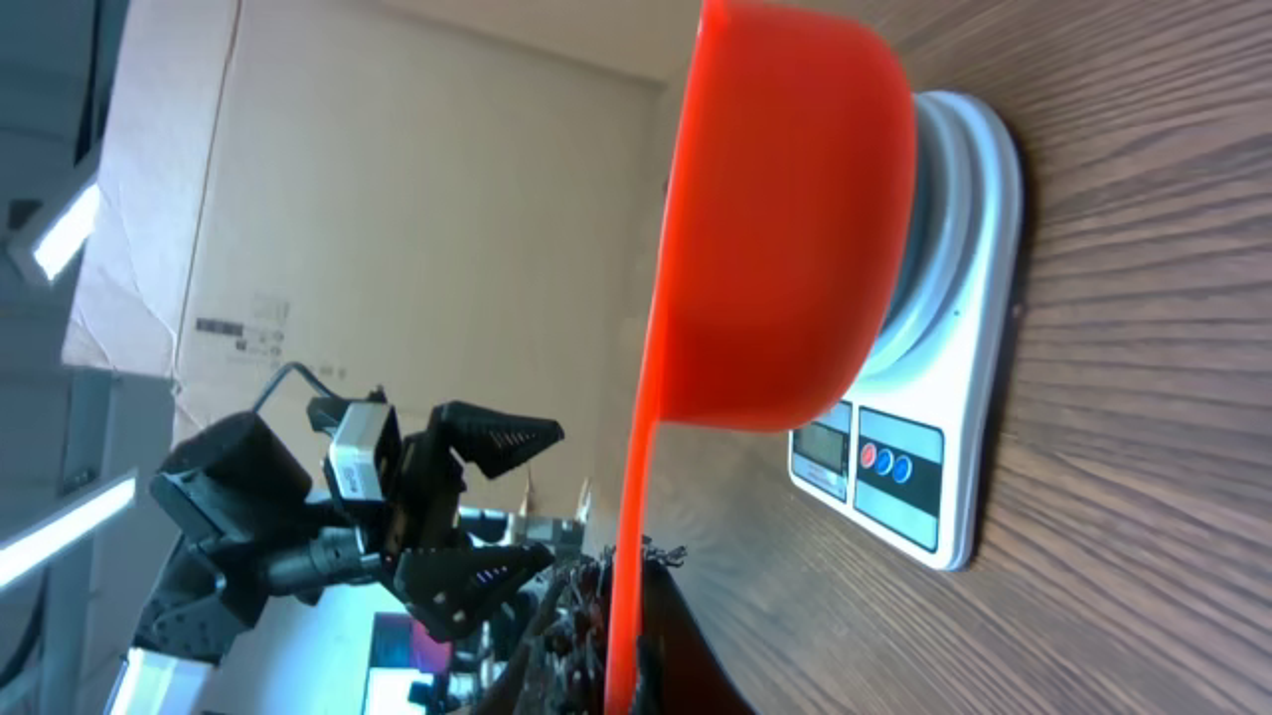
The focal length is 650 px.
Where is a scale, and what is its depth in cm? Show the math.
Pixel: (885, 455)
Edges: (874, 533), (942, 93)
Size in pixels = sqrt((942 - 874)^2 + (533 - 93)^2) = 445 px
Real size ≈ 21.0 cm
Depth = focal length * real size / size in pixels = 650 * 21.0 / 445 = 30.7 cm
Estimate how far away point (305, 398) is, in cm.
102.6
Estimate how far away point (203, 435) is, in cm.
38.7
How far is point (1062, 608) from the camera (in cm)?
23.1
